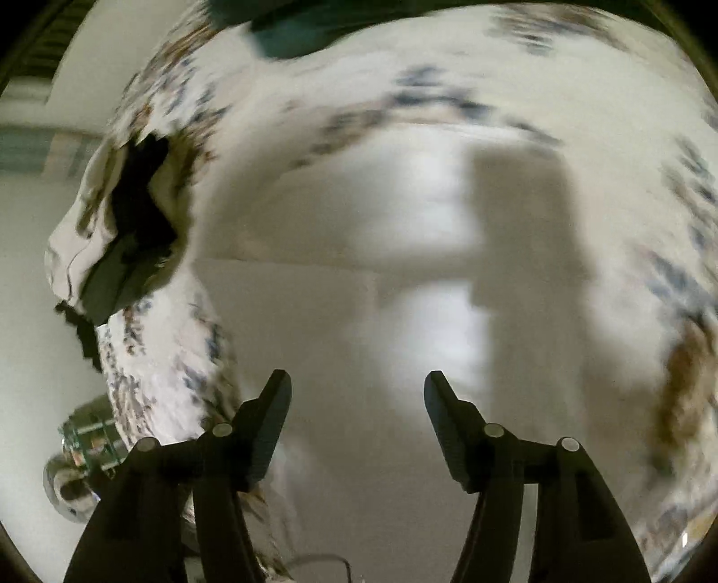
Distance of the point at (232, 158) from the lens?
23.1 cm
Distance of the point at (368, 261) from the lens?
19.1 cm
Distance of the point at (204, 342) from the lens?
26.7 cm
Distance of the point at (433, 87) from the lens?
15.4 cm
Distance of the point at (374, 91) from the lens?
17.2 cm
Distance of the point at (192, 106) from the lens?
25.4 cm
